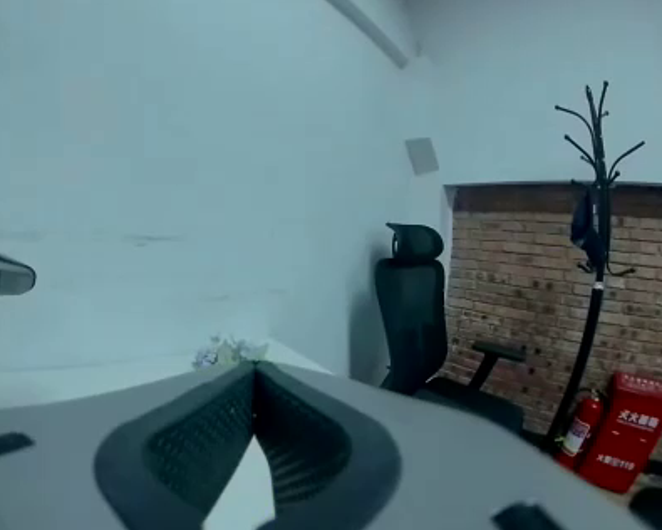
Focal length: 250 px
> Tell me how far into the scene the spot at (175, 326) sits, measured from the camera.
0.537 metres.
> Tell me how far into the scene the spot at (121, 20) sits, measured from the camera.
0.294 metres.
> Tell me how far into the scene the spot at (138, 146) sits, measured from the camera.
0.406 metres.
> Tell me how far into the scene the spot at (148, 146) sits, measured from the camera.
0.425 metres.
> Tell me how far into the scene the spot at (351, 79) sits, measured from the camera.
0.990 metres.
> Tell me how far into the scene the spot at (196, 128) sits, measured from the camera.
0.508 metres.
